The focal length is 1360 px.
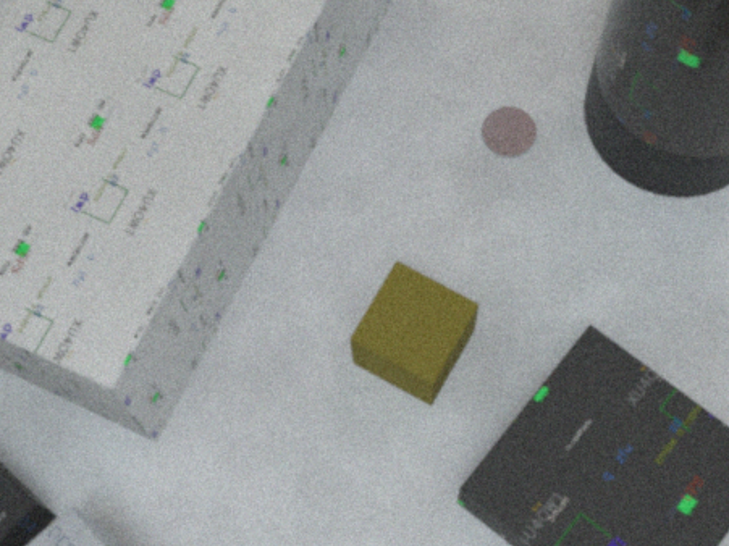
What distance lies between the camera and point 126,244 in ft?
1.49

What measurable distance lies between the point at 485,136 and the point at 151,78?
14.6cm

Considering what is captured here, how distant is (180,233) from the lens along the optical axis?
0.46m

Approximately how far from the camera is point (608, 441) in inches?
18.87

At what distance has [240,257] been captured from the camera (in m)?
0.52

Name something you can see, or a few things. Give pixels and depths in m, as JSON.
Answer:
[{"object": "coin", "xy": [508, 131], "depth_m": 0.552}, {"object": "cube", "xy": [414, 333], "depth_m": 0.492}]

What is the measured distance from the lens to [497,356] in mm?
524

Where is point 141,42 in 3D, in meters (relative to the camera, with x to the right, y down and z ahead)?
(-0.078, -0.080, 0.479)

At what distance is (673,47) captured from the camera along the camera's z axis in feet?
1.45

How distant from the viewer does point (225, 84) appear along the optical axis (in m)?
0.47

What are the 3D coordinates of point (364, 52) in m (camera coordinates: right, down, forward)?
(0.000, -0.091, 0.565)

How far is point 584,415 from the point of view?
1.583 feet
